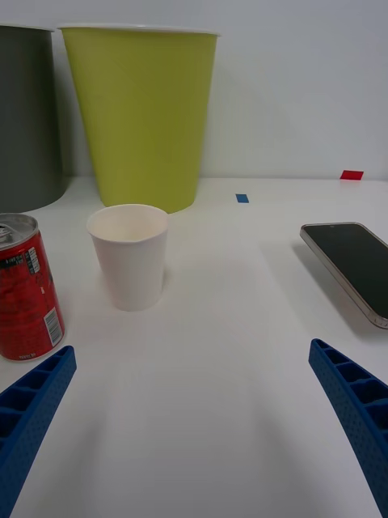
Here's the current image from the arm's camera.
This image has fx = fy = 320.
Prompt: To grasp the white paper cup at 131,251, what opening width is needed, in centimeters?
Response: 5.6 cm

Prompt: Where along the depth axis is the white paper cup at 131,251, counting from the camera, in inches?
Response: 9.9 in

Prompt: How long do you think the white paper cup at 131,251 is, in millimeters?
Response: 99 mm

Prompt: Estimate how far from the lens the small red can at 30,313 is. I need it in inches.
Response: 8.8 in

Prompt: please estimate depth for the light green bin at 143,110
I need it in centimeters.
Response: 38.3 cm

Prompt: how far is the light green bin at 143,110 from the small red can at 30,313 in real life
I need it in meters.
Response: 0.277 m

